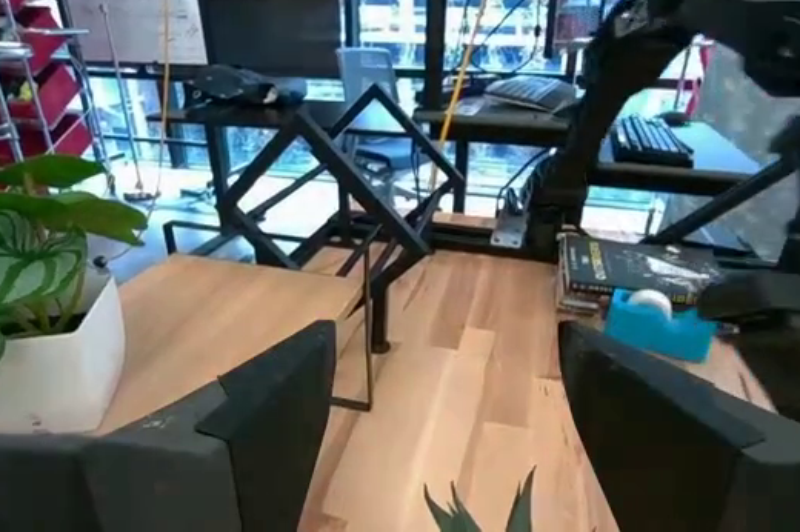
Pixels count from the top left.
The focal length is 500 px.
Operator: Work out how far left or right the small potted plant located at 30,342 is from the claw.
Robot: 224 mm to the left
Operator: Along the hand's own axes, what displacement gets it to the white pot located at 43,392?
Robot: 221 mm to the left / 114 mm down / 146 mm forward
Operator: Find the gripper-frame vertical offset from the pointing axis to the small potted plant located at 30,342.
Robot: 83 mm down
